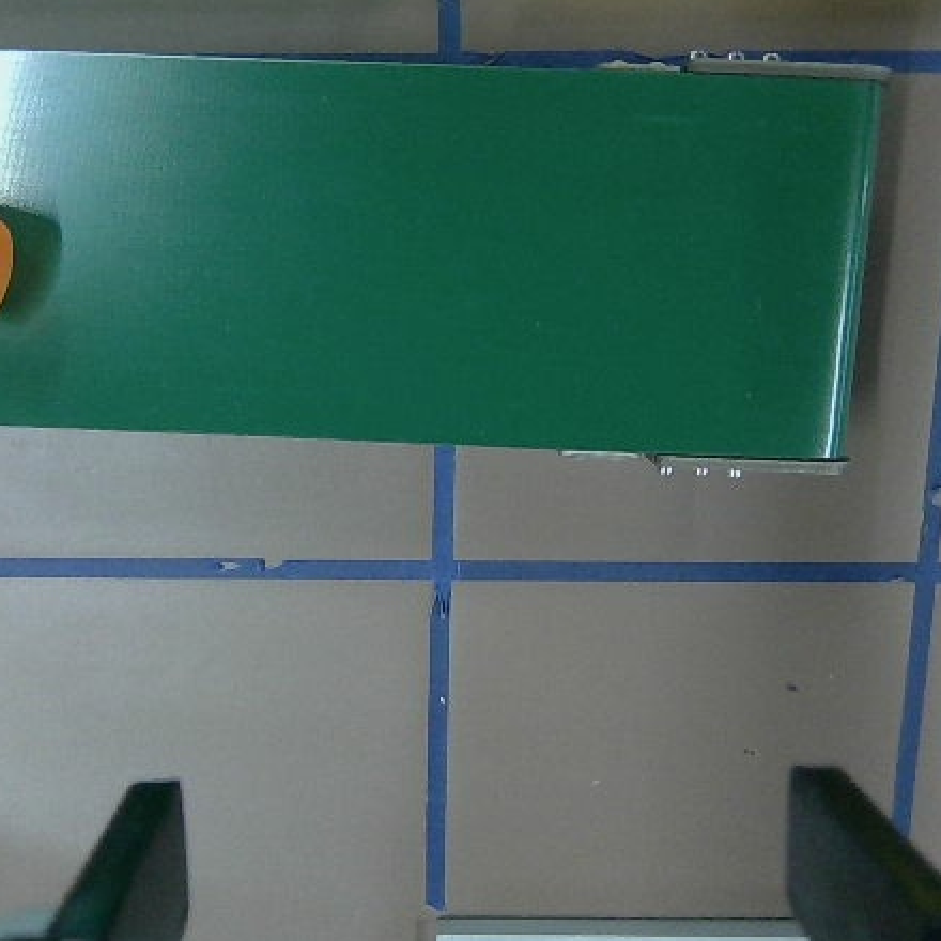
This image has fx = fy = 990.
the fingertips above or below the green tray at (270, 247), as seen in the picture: below
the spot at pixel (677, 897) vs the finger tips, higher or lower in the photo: lower
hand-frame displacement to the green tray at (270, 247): left: 6.7 cm; up: 10.7 cm; forward: 25.1 cm
